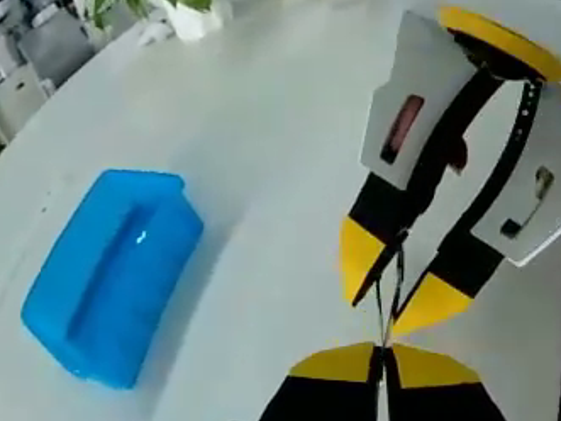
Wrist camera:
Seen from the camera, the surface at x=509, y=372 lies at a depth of fifteen centimetres.
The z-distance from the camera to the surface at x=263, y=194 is thirty-one centimetres.
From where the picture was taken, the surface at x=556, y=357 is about fourteen centimetres away.
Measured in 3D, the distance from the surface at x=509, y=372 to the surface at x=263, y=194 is twenty-three centimetres.
